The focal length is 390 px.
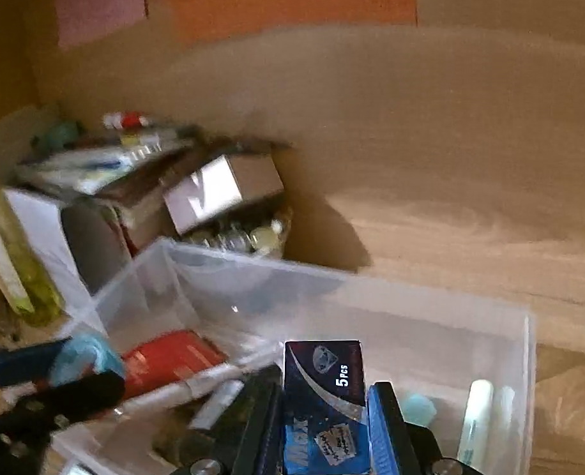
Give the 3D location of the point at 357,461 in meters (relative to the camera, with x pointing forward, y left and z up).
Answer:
(0.098, -0.018, -0.064)

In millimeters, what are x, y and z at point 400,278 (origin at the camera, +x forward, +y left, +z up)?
(344, -97, -36)

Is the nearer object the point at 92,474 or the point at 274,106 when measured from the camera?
the point at 92,474

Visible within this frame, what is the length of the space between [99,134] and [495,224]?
420mm

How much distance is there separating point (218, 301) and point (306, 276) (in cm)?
8.8

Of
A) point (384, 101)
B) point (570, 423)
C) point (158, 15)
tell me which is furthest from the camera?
point (158, 15)

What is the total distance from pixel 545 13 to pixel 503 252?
0.193 metres

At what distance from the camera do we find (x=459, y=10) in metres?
0.218

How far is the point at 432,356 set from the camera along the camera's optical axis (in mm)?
225

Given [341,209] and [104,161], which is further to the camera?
[341,209]

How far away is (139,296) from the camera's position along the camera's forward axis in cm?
26.6

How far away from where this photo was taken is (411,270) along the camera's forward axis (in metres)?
0.336

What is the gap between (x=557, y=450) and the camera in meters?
0.172

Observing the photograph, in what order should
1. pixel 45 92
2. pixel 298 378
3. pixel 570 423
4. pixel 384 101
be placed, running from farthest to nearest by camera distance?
pixel 45 92, pixel 384 101, pixel 570 423, pixel 298 378

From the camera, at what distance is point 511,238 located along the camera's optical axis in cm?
28.1

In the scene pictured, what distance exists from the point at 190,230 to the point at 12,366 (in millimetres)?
185

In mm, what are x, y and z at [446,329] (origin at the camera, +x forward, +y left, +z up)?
(209, -88, -51)

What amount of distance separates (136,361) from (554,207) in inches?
12.40

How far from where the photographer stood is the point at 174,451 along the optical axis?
19.6 centimetres

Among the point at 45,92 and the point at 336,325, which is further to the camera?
the point at 45,92

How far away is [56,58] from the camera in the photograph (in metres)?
0.384

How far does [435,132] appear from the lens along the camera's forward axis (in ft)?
0.890

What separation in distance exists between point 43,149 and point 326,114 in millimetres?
329
